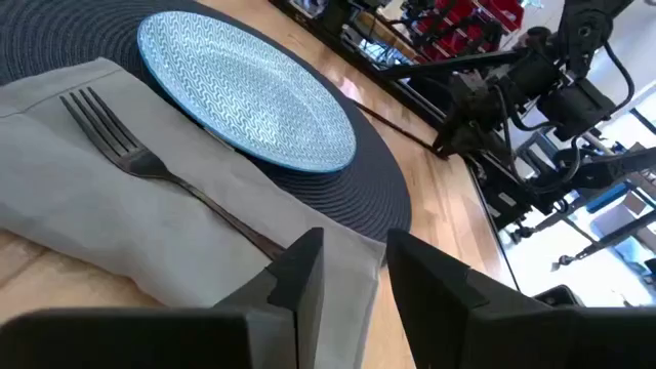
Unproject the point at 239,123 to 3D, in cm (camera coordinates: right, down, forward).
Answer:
(-7.2, -5.1, 26.4)

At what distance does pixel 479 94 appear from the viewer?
1.622 feet

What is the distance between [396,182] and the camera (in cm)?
38.5

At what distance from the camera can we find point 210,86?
0.275m

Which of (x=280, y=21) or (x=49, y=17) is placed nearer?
(x=49, y=17)

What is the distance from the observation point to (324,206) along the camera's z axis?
271 mm

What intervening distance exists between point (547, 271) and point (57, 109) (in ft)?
9.592

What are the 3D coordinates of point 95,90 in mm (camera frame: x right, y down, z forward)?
(-140, -58, 196)

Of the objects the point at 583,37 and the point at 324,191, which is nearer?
the point at 324,191

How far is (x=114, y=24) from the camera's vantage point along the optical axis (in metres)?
0.272

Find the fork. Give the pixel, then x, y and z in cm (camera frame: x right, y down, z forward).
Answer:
(122, 154), at (-11.8, -1.9, 18.7)

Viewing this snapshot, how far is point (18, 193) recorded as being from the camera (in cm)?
14.3

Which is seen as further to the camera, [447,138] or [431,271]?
[447,138]

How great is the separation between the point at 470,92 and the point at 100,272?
0.508 meters

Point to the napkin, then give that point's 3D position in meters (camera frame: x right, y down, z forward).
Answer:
(83, 195), at (-0.119, 0.004, 0.159)

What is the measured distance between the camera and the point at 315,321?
8.2cm

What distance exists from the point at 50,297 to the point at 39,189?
2.07 inches

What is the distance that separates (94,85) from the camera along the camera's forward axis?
197 mm

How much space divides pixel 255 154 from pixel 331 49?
1.477 feet
